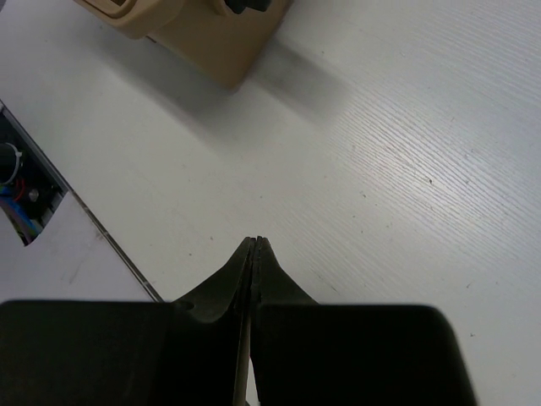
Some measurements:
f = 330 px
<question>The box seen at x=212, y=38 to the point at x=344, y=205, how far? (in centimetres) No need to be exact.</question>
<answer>21 cm</answer>
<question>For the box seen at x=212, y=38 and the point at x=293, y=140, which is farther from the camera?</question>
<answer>The point at x=293, y=140</answer>
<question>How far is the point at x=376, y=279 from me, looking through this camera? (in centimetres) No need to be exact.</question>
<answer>32 cm</answer>
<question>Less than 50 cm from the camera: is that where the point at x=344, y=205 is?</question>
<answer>Yes</answer>
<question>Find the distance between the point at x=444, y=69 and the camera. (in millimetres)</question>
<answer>312 mm</answer>
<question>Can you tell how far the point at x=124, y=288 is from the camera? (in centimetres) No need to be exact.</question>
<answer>43 cm</answer>
